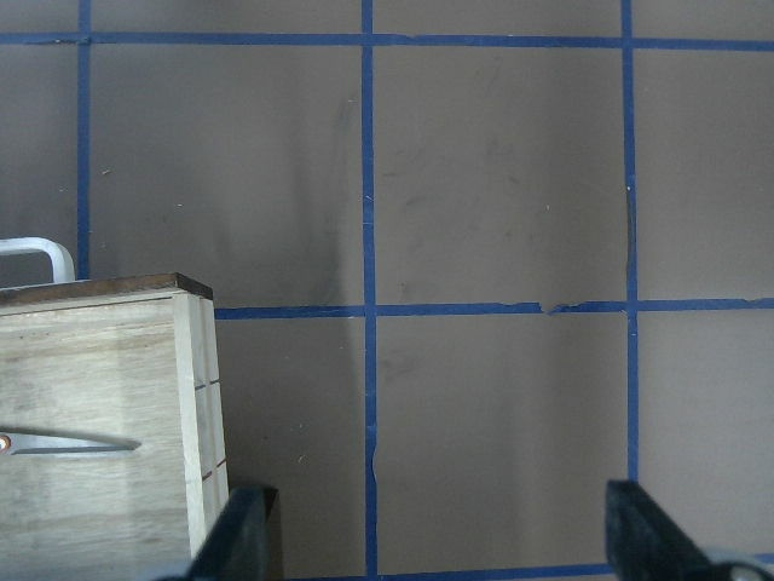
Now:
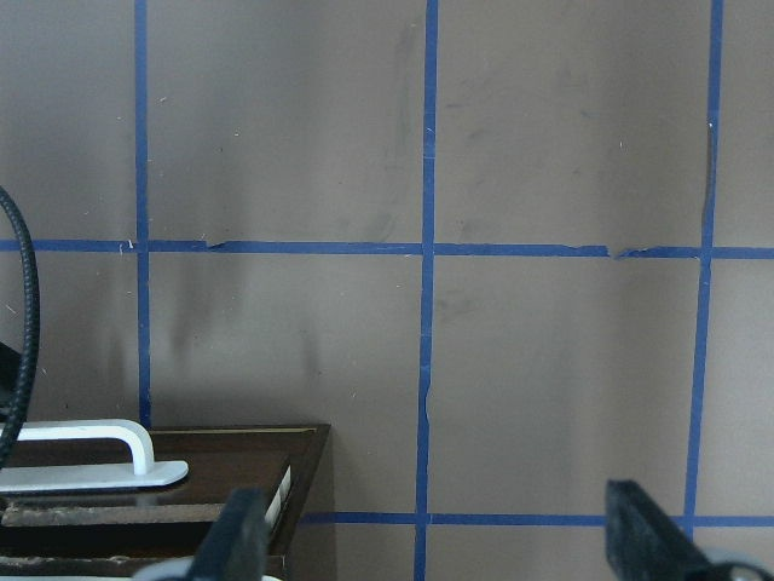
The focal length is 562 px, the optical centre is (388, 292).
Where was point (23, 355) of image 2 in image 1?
moved
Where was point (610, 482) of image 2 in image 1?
[555, 533]
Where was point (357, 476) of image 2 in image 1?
[306, 541]
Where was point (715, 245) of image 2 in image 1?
[639, 298]
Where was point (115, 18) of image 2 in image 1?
[57, 95]
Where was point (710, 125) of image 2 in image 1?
[628, 188]
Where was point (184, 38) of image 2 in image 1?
[126, 113]
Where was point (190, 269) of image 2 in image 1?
hidden
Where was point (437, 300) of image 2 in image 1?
[380, 360]
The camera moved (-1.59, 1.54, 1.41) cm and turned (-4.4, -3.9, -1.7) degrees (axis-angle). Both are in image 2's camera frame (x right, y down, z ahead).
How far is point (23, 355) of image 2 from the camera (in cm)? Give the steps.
Same point in image 1: it moved, so can't triangulate
Estimated depth ≈ 33.1 cm
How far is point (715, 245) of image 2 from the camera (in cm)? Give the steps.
Same point in image 1: (639, 298)
Lens distortion: small
With the camera's turn undone = (639, 298) rotated by (4.4, 3.9, 1.7) degrees = (687, 263)
Disparity in x = 687 - 715 = -28 px
Pixels from centre = 687 - 388 = 299 px
Depth = (focal length · move right - pixels from centre · move ahead) / disparity = (562 · (-1.59) - 299 · 1.41) / (-28) = (-893.58 - 421.59) / (-28) = -1315.17 / (-28) = 47.0 cm
